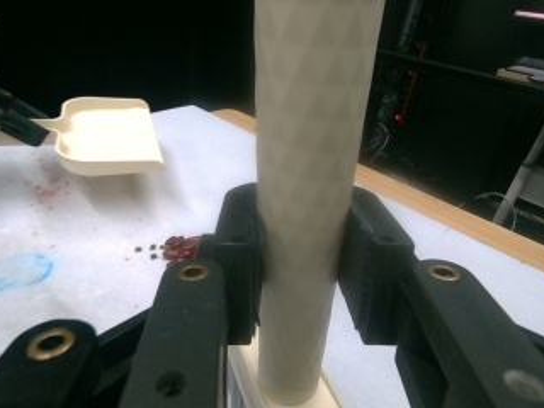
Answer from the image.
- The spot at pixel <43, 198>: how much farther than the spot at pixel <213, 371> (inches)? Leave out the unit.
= 13.8
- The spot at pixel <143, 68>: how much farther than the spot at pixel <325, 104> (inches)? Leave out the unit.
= 41.1
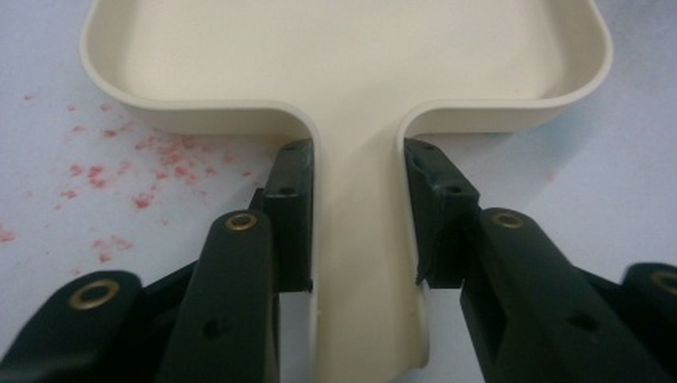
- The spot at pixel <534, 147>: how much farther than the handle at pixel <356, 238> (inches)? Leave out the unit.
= 1.3
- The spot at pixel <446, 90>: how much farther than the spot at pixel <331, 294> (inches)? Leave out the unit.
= 1.2
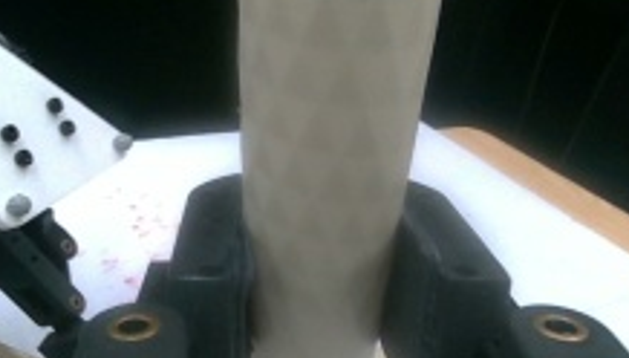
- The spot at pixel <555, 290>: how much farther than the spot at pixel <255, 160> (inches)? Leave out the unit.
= 12.3
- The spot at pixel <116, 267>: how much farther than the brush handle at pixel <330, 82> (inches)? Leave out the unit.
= 10.4
